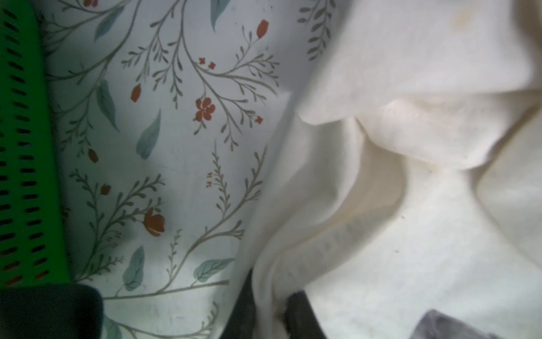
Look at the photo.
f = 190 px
Would turning the camera left swing it toward or away from the cloth at pixel (396, 219)?
Answer: away from
Was the camera aimed too far left to have the green basket at pixel (46, 251) centred?
Answer: no
